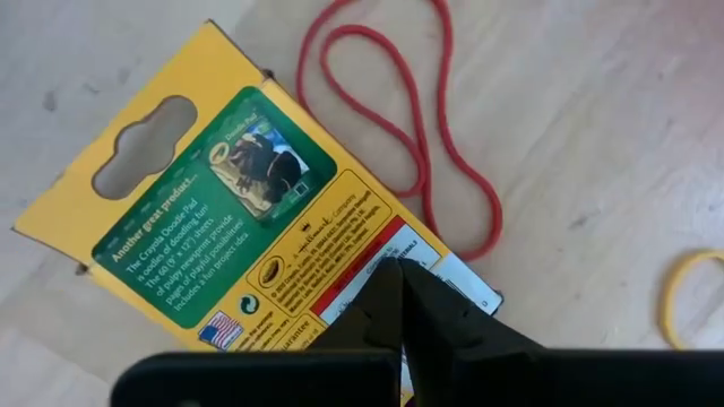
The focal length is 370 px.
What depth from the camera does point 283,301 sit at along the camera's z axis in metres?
0.099

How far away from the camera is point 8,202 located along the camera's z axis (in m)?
0.091

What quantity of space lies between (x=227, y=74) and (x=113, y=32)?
28mm

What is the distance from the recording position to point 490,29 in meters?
0.095

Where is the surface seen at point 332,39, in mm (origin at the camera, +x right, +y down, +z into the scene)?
(-8, -42, 91)

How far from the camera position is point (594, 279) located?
114mm

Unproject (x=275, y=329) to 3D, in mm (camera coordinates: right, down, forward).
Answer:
(-25, 34, 100)

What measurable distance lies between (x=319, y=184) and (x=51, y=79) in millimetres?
68

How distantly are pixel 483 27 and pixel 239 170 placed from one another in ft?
0.240

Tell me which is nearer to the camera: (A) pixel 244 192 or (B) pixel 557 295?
(A) pixel 244 192

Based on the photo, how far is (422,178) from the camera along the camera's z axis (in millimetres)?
101

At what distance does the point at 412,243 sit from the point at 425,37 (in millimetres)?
54

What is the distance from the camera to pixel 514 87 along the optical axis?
0.325ft

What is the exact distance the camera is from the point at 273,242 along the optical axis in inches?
3.80

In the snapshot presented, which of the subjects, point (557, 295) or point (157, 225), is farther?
point (557, 295)

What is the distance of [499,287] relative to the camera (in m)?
0.111
